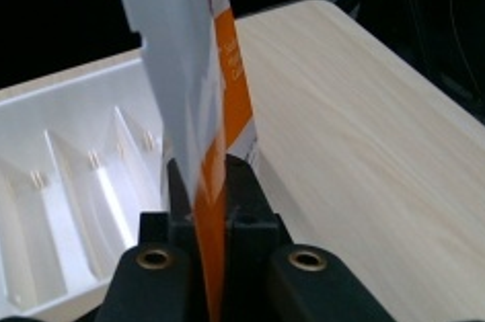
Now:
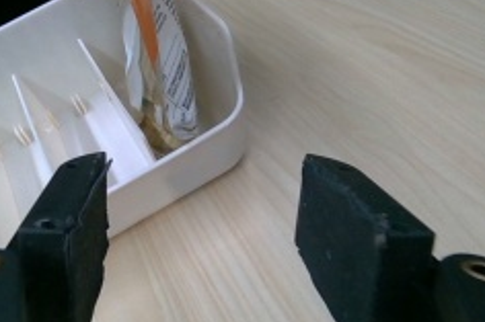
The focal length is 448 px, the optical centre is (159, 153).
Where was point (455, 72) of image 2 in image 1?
[419, 203]
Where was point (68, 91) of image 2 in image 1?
[88, 146]
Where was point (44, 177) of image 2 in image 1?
[54, 220]
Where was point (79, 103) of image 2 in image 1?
[95, 159]
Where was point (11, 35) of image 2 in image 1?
[52, 97]
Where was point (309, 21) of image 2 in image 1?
[306, 121]
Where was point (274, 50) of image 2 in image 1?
[274, 142]
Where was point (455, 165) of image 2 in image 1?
[408, 288]
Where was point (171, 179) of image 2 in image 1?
hidden
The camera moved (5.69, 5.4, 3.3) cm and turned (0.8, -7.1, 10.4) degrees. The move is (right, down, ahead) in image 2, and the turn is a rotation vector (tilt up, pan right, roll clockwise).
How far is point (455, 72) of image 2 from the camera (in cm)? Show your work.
Match in image 1: (419, 203)
Lens distortion: small
Without the rotation = (419, 203) rotated by (-0.8, 7.1, -10.4) degrees = (505, 157)
Shift in y = 157 - 72 = 85 px
Pixels from centre = 157 - 153 = 4 px
Depth = (focal length × move down - pixels from centre × move ahead) / shift = (448 × 5.4 - 4 × 3.3) / 85 = (2419.2 - 13.2) / 85 = 2406 / 85 = 28.3 cm
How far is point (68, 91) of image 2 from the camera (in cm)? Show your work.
Match in image 1: (88, 146)
Lens distortion: small
Without the rotation = (88, 146) rotated by (-0.8, 7.1, -10.4) degrees = (144, 160)
Shift in x = 144 - 68 = 76 px
Pixels from centre = 144 - 159 = -15 px
Depth = (focal length × move right - pixels from centre × move ahead) / shift = (448 × 5.69 - (-15) × 3.3) / 76 = (2549.12 - (-49.5)) / 76 = 2598.62 / 76 = 34.2 cm
